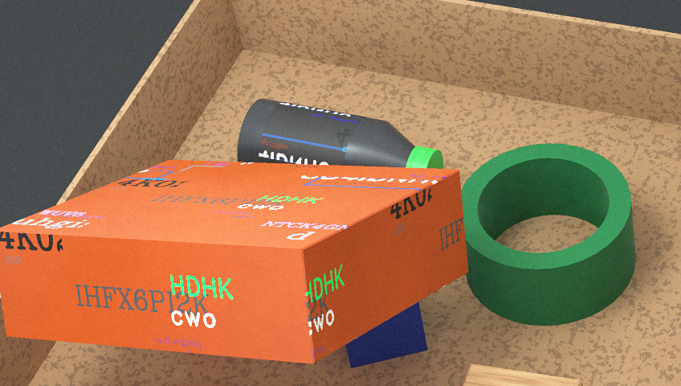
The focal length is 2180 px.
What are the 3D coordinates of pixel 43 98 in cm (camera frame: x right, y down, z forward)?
(-19.9, -6.3, 146.5)

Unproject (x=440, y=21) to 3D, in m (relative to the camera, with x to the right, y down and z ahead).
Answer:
(0.063, -0.108, 1.369)

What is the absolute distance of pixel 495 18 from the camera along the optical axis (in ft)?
4.422

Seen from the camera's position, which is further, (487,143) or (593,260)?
(487,143)

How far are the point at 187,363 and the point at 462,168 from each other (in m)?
0.216

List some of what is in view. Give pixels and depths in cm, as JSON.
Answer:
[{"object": "box", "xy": [234, 257], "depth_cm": 106.7}]

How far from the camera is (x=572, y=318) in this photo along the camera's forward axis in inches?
49.11

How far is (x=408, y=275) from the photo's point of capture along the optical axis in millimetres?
1133

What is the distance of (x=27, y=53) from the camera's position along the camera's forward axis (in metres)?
1.501

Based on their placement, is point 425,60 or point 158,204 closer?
point 158,204

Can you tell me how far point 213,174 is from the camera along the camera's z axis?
48.26 inches

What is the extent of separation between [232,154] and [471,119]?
154mm

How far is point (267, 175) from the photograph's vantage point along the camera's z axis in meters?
1.209

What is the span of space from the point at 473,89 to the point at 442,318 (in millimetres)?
195

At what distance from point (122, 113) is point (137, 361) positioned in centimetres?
15.5

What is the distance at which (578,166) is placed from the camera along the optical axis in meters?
1.273

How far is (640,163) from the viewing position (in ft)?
4.369

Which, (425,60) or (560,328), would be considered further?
(425,60)
